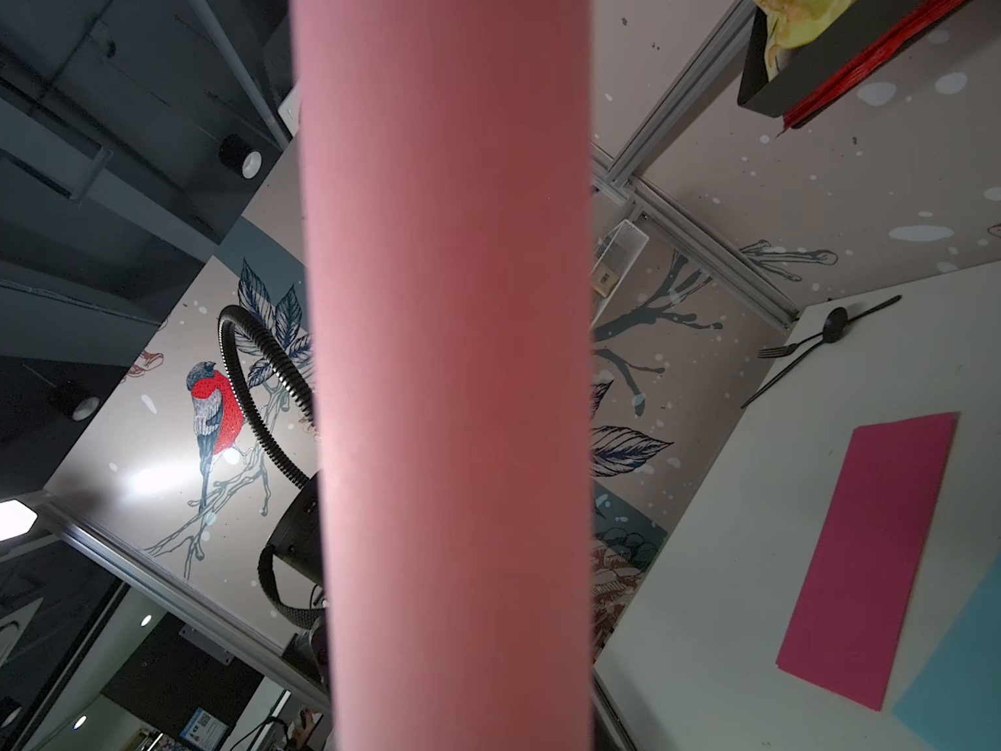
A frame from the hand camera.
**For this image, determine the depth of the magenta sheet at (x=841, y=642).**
17.5 in.

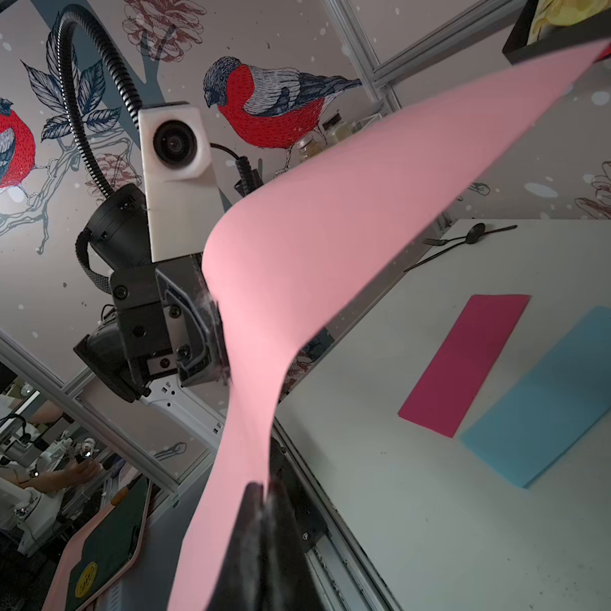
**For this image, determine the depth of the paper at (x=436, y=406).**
23.4 in.

